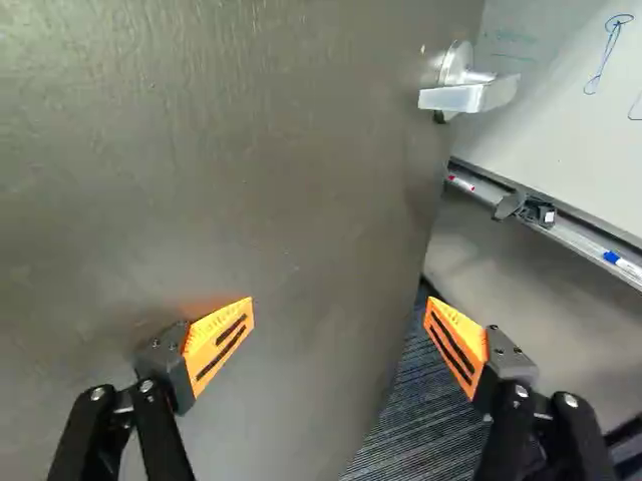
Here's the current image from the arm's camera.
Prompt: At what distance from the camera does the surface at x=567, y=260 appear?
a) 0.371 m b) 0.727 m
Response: b)

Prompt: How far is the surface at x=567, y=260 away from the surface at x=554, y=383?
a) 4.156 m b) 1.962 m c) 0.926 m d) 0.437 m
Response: d)

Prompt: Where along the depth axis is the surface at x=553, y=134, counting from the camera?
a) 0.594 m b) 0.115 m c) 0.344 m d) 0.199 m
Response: a)

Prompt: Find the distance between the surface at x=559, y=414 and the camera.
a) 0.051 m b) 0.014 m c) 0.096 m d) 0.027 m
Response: c)

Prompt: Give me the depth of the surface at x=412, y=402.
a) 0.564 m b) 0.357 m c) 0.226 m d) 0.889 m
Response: d)

